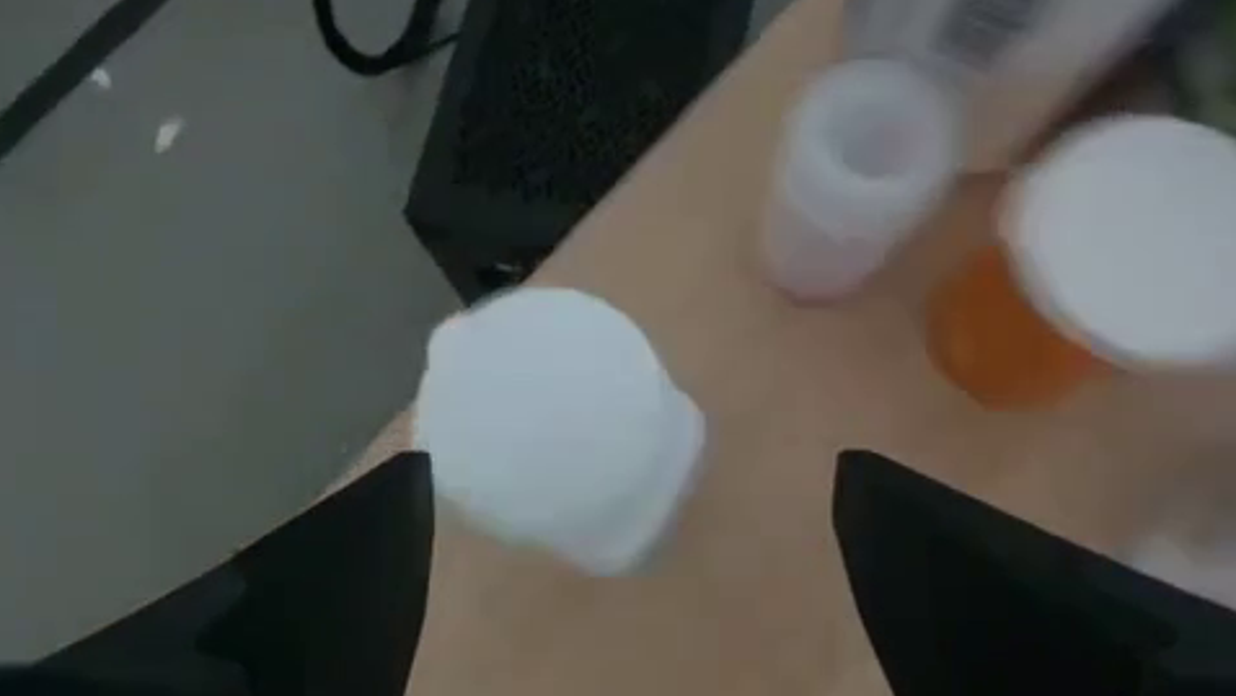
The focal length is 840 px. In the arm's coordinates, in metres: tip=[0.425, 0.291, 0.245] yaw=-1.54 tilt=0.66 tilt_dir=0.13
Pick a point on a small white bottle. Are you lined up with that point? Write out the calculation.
Small white bottle: at (554, 423)
Spot straight below the gripper: (637, 504)
Error right in the image ~ -0.012 m
Error up in the image ~ 0.012 m
Image right, in the arm's axes = (cos(yaw), sin(yaw)) = (cos(-1.54), sin(-1.54)) = (0.031, -1.000)
Image up, in the arm's axes = (-sin(yaw), cos(yaw)) = (1.000, 0.031)
Move = error right * image right + error up * image up = -0.012 * (0.031, -1.000) + 0.012 * (1.000, 0.031) = (0.012, 0.012) m
Target = tip + move = (0.425, 0.291) + (0.012, 0.012) = (0.437, 0.303) m
Length of the move = sqrt(0.012**2 + 0.012**2) = 0.017 m
Lined up (within 0.02 m)? 0.017 < 0.02, so yes
